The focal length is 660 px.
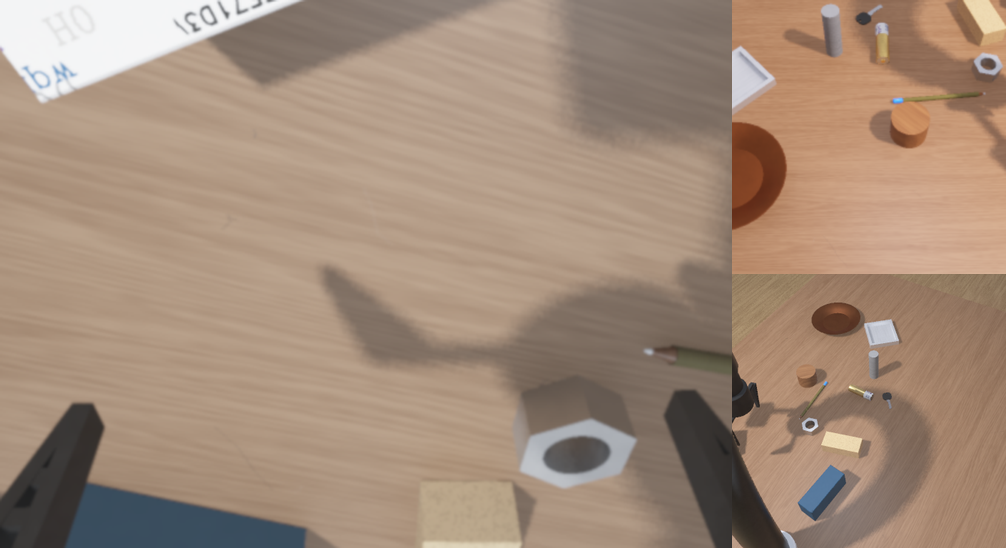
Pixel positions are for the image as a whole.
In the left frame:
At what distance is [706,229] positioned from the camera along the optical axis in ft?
0.655

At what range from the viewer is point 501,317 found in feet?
0.742

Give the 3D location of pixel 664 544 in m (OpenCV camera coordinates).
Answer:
(0.149, 0.135, 0.326)

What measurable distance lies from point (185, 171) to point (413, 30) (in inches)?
3.00

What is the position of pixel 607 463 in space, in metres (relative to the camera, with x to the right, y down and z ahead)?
(0.091, 0.072, 0.247)

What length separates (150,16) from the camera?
99 millimetres

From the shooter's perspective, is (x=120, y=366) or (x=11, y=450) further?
(x=11, y=450)

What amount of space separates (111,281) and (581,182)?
15.3 centimetres

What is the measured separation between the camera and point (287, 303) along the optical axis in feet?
0.734

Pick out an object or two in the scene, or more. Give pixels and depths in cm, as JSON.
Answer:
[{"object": "nut", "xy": [570, 417], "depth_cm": 23.3}]

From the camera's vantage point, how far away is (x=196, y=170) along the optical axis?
0.190m

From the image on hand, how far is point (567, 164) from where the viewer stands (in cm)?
18.6

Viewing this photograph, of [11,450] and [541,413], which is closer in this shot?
[541,413]

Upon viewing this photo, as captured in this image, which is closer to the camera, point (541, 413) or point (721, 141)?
point (721, 141)

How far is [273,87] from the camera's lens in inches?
6.80

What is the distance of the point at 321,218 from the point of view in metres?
0.200

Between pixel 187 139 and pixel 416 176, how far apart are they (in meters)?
0.065

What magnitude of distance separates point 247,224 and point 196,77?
0.048m
